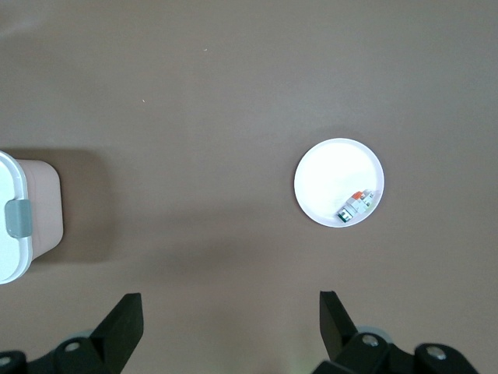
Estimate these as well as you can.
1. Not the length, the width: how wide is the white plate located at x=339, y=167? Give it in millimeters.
Around 182 mm.
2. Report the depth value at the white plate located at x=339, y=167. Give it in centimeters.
Around 63 cm.
